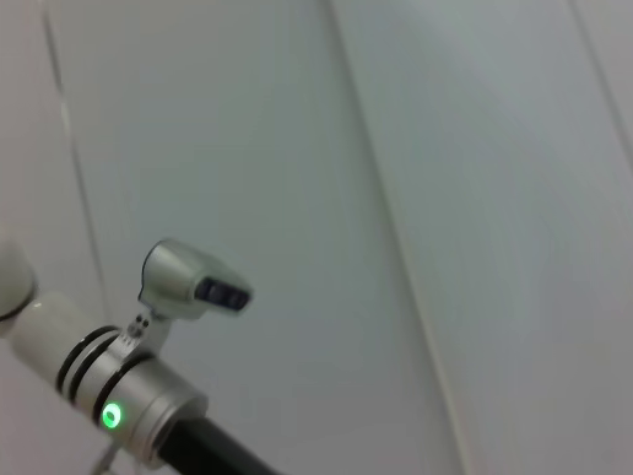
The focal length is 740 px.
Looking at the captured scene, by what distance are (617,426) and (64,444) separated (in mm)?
552

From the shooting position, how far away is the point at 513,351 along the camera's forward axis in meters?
0.757

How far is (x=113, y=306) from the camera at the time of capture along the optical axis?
0.837 meters

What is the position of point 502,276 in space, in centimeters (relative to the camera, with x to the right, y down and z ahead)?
(18.8, 4.0, 75.8)

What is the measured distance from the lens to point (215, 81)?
923mm

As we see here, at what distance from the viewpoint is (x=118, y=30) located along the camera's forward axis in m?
0.905

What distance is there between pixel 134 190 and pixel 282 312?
0.739 ft

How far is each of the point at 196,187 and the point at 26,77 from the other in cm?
23.3

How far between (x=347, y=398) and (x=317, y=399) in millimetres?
37

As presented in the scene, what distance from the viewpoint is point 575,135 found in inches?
25.21

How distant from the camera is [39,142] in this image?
856mm

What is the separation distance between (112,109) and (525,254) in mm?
502

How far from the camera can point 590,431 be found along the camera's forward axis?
0.676 m

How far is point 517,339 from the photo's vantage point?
750 mm

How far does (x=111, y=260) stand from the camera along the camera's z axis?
33.34 inches

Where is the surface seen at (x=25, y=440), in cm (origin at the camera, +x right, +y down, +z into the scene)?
(-30.8, 21.4, 79.2)

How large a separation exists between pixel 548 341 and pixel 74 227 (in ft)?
1.722

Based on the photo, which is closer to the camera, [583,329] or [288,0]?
[583,329]

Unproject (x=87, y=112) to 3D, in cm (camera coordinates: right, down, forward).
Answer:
(-27.0, -14.8, 87.5)

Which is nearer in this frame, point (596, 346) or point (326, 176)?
point (596, 346)
